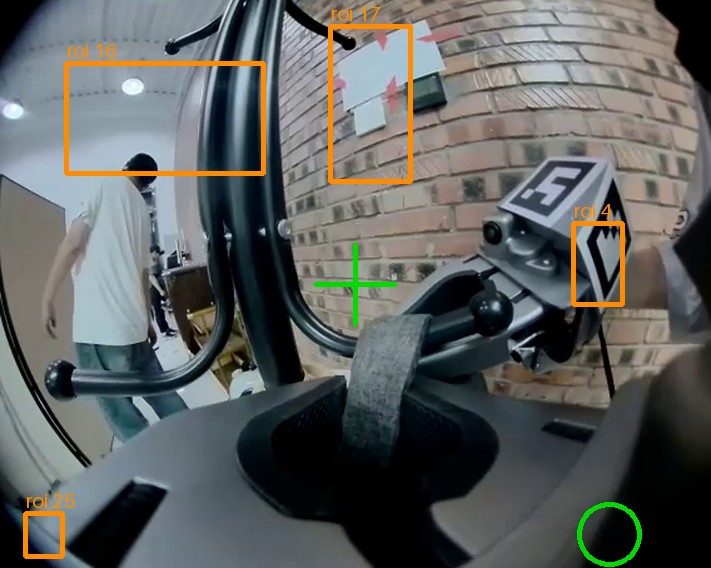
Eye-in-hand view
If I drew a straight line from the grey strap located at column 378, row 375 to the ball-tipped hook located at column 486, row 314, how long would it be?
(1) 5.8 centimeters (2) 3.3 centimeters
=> (1) 5.8 centimeters
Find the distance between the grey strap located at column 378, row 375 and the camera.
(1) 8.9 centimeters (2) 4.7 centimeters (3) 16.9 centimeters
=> (1) 8.9 centimeters
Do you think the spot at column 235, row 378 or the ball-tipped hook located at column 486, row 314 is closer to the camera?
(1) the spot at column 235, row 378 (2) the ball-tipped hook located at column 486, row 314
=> (2) the ball-tipped hook located at column 486, row 314
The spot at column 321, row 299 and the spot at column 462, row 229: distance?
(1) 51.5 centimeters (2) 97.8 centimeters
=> (1) 51.5 centimeters
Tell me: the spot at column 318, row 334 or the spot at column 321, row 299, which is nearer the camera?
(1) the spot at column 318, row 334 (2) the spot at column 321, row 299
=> (1) the spot at column 318, row 334
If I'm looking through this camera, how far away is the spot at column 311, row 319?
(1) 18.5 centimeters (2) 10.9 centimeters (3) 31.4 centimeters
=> (2) 10.9 centimeters
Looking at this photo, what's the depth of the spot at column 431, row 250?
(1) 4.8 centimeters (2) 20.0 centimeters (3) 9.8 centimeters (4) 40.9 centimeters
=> (4) 40.9 centimeters
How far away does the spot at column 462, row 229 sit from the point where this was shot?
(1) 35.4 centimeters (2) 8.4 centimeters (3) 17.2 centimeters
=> (1) 35.4 centimeters
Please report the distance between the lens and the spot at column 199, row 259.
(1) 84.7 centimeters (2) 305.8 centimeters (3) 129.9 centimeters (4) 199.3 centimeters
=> (4) 199.3 centimeters
